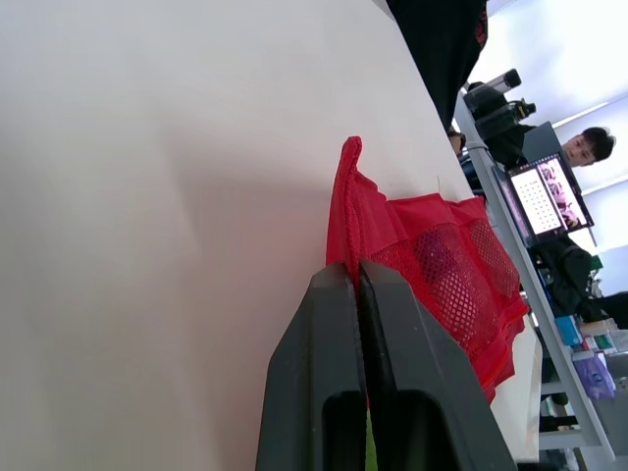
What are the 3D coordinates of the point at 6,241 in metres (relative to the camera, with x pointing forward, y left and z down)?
(0.083, 0.067, 0.001)

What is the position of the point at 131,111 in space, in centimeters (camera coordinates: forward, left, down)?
(12.3, 5.9, -4.1)

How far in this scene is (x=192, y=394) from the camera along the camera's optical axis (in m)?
0.100

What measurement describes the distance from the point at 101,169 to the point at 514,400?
40.7 cm

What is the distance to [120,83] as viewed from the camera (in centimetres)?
12.4

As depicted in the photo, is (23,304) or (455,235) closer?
(23,304)

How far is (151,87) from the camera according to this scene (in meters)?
0.134

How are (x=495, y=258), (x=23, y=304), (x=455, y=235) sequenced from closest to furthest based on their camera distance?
(x=23, y=304) → (x=455, y=235) → (x=495, y=258)

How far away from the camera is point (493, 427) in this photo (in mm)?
56

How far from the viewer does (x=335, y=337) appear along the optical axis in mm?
64

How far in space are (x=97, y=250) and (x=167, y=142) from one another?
48 mm

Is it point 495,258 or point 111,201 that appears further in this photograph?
point 495,258

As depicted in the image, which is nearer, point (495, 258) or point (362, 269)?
point (362, 269)

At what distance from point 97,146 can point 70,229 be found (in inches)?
1.11

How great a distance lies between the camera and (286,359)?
0.210ft

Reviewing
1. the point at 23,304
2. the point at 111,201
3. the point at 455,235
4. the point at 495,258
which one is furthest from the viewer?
the point at 495,258

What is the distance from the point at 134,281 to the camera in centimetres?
10.1

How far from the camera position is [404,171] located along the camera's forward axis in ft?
1.155

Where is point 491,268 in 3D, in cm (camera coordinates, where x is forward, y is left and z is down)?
(29.3, -13.4, 2.4)

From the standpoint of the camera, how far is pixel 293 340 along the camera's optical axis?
0.067 metres

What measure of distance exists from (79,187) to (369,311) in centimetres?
8.1

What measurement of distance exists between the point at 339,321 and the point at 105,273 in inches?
2.52
